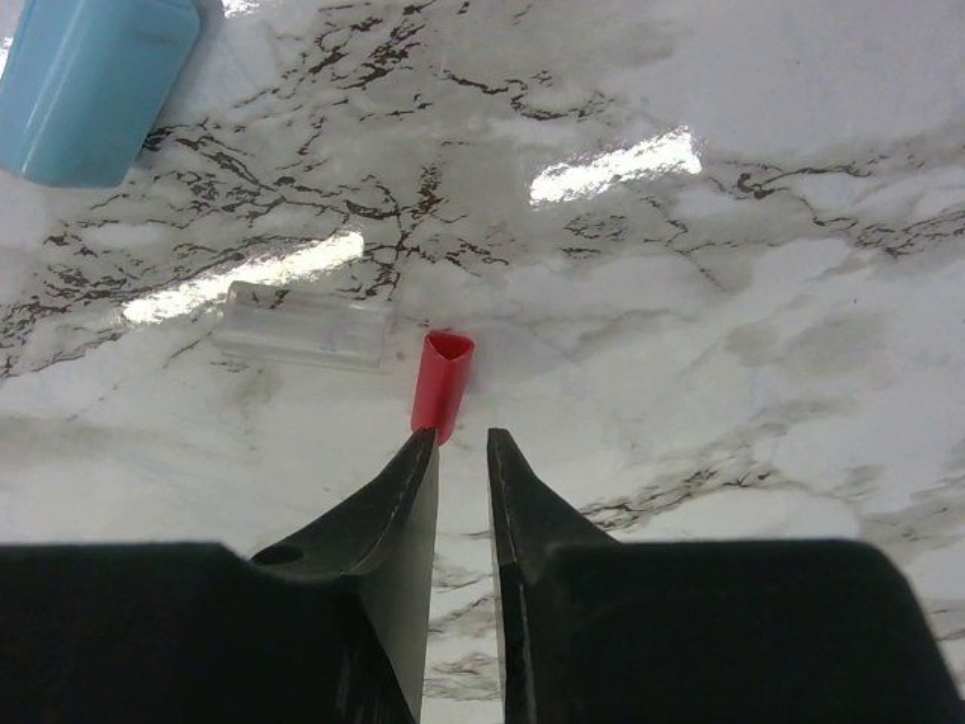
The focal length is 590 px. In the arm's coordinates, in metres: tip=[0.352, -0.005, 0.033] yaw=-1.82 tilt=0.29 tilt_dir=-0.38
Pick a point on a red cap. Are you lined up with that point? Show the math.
Red cap: at (442, 385)
Spot straight below the gripper: (461, 406)
Error right in the image ≈ -0.005 m
Error up in the image ≈ 0.009 m
Image right, in the arm's axes = (cos(yaw), sin(yaw)) = (cos(-1.82), sin(-1.82)) = (-0.247, -0.969)
Image up, in the arm's axes = (-sin(yaw), cos(yaw)) = (0.969, -0.247)
Move = error right · image right + error up · image up = -0.005 · (-0.247, -0.969) + 0.009 · (0.969, -0.247) = (0.010, 0.003) m
Goal = tip + move = (0.352, -0.005) + (0.010, 0.003) = (0.362, -0.002) m
Length of the move = √(0.010² + 0.003²) = 0.010 m
Lined up (within 0.02 m)? 0.010 < 0.02, so yes
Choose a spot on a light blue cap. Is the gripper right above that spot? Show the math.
Light blue cap: at (91, 83)
Spot straight below the gripper: (461, 406)
Error right in the image ≈ -0.060 m
Error up in the image ≈ 0.084 m
Image right, in the arm's axes = (cos(yaw), sin(yaw)) = (cos(-1.82), sin(-1.82)) = (-0.247, -0.969)
Image up, in the arm's axes = (-sin(yaw), cos(yaw)) = (0.969, -0.247)
Move = error right · image right + error up · image up = -0.060 · (-0.247, -0.969) + 0.084 · (0.969, -0.247) = (0.096, 0.037) m
Goal = tip + move = (0.352, -0.005) + (0.096, 0.037) = (0.448, 0.032) m
Length of the move = √(0.096² + 0.037²) = 0.103 m
Lined up (within 0.02 m)? 0.103 ≥ 0.02, so no
